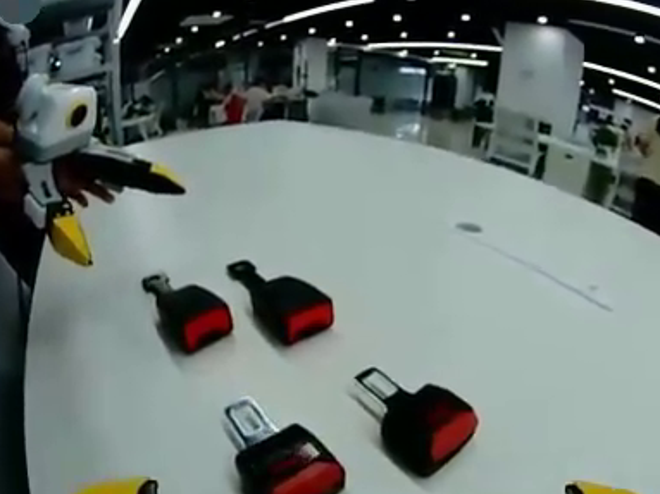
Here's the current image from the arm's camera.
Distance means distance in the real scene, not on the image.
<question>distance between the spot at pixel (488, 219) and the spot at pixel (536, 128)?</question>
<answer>3.08 meters</answer>
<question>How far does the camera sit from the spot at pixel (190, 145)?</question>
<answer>1.25 meters</answer>
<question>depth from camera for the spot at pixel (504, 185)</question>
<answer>0.87 meters</answer>
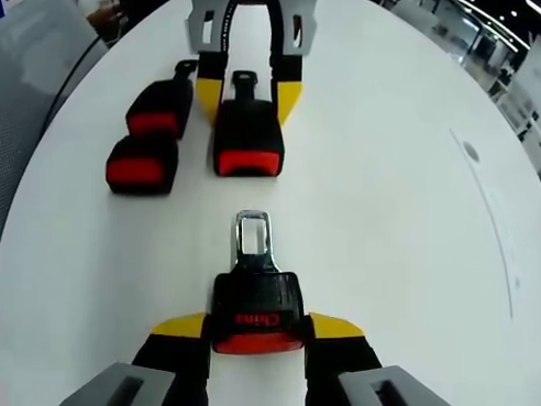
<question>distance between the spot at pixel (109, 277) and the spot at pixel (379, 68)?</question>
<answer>0.48 meters</answer>
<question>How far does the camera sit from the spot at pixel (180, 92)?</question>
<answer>0.18 meters</answer>
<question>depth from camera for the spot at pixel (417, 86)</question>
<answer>0.34 meters</answer>
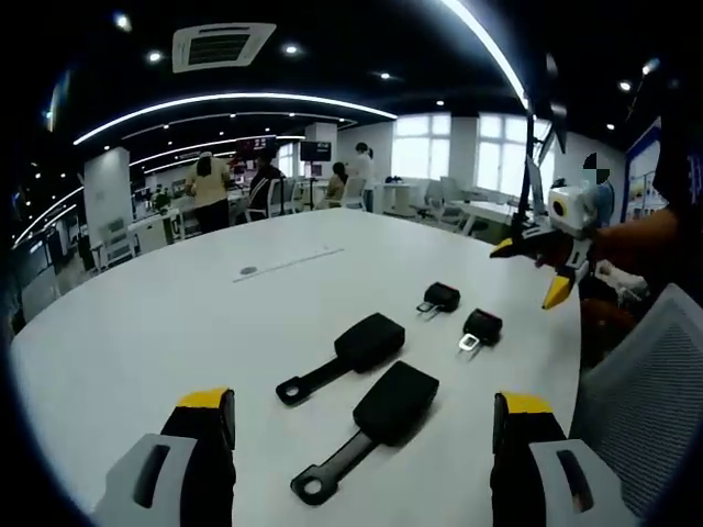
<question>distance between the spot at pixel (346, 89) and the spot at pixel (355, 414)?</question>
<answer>5.08 meters</answer>
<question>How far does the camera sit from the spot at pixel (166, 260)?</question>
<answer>0.54 meters</answer>
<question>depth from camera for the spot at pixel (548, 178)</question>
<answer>2.70 meters</answer>
